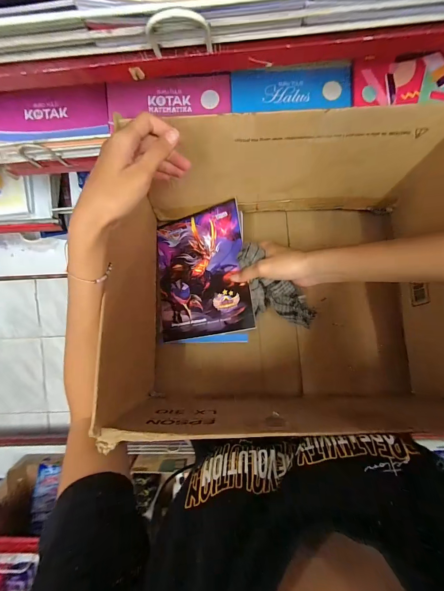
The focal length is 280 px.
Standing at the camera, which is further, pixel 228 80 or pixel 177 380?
pixel 177 380

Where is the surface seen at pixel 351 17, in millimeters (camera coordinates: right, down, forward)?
(94, -201, 200)

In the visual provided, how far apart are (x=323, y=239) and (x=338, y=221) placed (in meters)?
0.039

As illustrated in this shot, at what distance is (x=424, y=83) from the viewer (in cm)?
36.0

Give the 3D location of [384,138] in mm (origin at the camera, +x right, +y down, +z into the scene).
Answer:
(213, -206, 365)

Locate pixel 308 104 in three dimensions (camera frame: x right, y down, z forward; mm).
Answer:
(115, -253, 368)

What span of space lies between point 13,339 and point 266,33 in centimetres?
130.8

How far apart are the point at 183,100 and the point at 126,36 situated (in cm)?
17.7

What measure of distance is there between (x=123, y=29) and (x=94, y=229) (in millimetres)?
147

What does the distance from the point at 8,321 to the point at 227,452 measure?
46.66 inches

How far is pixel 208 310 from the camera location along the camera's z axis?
441 millimetres

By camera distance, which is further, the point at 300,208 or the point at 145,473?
the point at 145,473

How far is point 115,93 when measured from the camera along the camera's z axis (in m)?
0.360

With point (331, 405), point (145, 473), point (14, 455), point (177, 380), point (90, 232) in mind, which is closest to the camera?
point (90, 232)

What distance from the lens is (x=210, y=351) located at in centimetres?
48.3

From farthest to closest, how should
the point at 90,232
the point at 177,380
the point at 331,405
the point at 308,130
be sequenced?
the point at 177,380
the point at 331,405
the point at 308,130
the point at 90,232

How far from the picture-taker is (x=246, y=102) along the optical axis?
362 mm

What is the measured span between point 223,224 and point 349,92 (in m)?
0.238

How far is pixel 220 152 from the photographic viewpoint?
14.95 inches

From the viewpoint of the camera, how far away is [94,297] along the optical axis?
273 mm

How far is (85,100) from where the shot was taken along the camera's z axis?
0.364m

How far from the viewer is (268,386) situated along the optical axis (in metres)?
0.455

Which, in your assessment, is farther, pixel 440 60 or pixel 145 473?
pixel 145 473
